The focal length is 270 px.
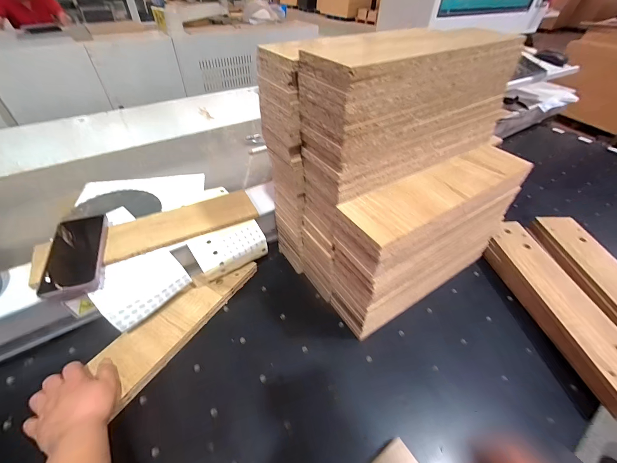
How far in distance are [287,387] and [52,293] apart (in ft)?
1.25

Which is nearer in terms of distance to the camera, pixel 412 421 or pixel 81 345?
pixel 412 421

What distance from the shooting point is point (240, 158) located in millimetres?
731

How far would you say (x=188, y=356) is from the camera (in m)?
0.47

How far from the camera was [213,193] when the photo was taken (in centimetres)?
61.9

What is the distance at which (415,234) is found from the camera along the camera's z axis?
1.209 feet

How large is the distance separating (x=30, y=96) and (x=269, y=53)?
6.208 ft

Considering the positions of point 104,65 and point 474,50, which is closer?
point 474,50

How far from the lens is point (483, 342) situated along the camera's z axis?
496 mm

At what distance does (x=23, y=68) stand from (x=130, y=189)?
1531 millimetres

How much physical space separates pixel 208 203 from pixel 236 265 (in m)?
0.15

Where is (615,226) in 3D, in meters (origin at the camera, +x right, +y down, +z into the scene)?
(0.832, -0.014, 0.746)

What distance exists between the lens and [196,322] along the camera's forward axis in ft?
1.60

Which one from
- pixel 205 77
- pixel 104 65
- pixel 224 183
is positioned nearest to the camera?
pixel 224 183

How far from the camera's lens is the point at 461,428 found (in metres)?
0.39

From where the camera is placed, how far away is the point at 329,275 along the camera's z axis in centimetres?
50.0

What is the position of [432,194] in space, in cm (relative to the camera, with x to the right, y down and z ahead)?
(18.6, -5.5, 41.2)

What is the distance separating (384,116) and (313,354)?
0.39 metres

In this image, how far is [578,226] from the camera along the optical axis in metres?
0.64

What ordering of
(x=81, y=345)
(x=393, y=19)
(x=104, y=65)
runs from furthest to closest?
(x=104, y=65)
(x=393, y=19)
(x=81, y=345)

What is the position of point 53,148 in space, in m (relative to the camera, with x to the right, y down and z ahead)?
(-0.663, -0.216, 0.714)

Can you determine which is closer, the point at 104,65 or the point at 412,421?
the point at 412,421

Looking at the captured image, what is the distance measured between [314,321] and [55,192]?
0.61m
